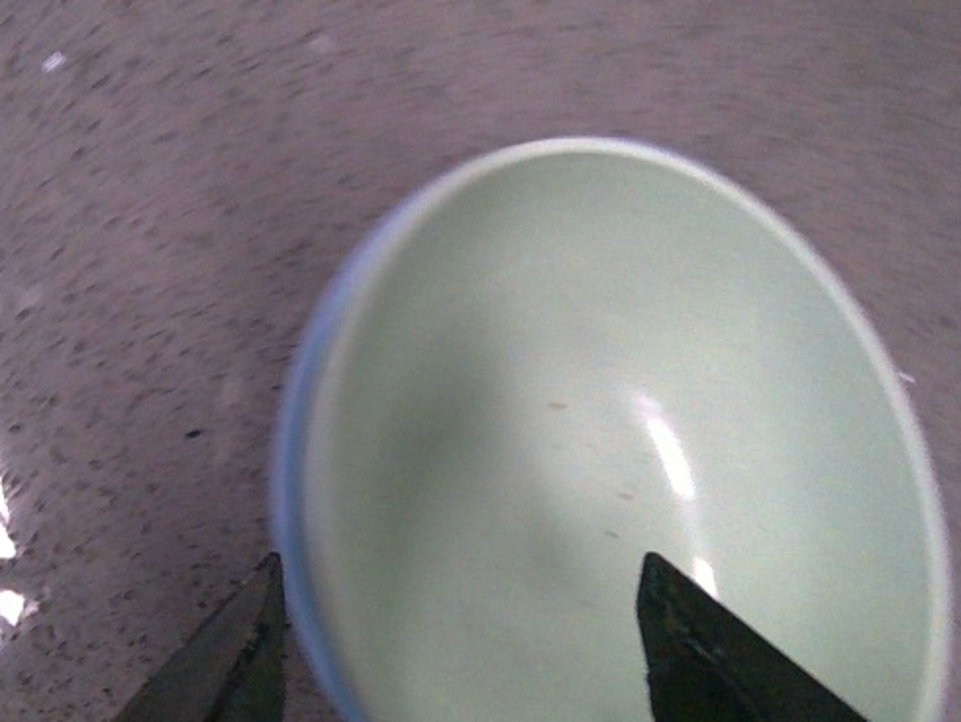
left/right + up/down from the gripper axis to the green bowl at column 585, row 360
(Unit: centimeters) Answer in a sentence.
The sideways and vertical offset from the gripper's axis to the green bowl at column 585, row 360 is 4.4 centimeters to the right and 2.2 centimeters down.
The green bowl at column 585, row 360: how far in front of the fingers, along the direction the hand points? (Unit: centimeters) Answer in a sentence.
The along-axis distance from the fingertips to the green bowl at column 585, row 360 works out to 10.3 centimeters.
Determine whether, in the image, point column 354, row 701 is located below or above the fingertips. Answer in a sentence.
Point column 354, row 701 appears below the fingertips in the image.
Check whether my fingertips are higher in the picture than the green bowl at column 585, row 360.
No.
